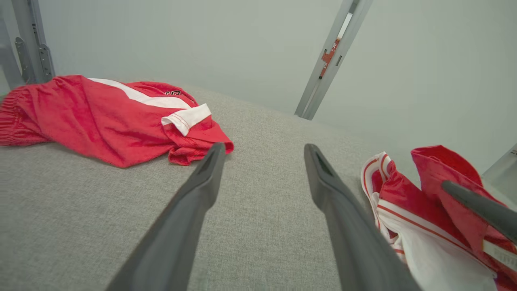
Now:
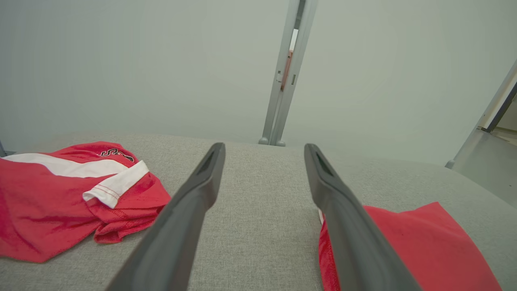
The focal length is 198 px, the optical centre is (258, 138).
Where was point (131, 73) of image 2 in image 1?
[183, 29]
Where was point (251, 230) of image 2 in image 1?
[296, 181]
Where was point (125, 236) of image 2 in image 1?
[192, 161]
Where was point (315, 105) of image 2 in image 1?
[355, 91]
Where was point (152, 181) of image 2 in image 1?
[212, 123]
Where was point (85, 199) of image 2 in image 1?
[163, 123]
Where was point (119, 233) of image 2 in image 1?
[188, 158]
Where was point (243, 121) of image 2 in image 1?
[279, 95]
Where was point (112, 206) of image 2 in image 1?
[184, 134]
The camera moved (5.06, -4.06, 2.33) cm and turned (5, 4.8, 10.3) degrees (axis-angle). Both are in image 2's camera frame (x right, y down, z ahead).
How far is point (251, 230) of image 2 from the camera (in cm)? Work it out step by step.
Match in image 1: (296, 181)
Lens distortion: small
With the camera's turn undone = (296, 181) rotated by (-5, -4.8, -10.3) degrees = (288, 193)
Parallax in x = 288 − 251 = 37 px
Pixels from centre = 288 − 258 = 30 px
Depth = (focal length × move right − pixels from centre × move ahead) ÷ parallax = (198 × 5.06 − 30 × 2.33) ÷ 37 = (1001.88 − 69.9) ÷ 37 = 931.98 ÷ 37 = 25.2 cm
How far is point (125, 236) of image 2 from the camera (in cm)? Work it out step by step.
Match in image 1: (192, 161)
Lens distortion: small
With the camera's turn undone = (192, 161) rotated by (-5, -4.8, -10.3) degrees = (179, 193)
Parallax in x = 179 − 125 = 54 px
Pixels from centre = 179 − 258 = -79 px
Depth = (focal length × move right − pixels from centre × move ahead) ÷ parallax = (198 × 5.06 − (-79) × 2.33) ÷ 54 = (1001.88 − (-184.07)) ÷ 54 = 1185.95 ÷ 54 = 22.0 cm
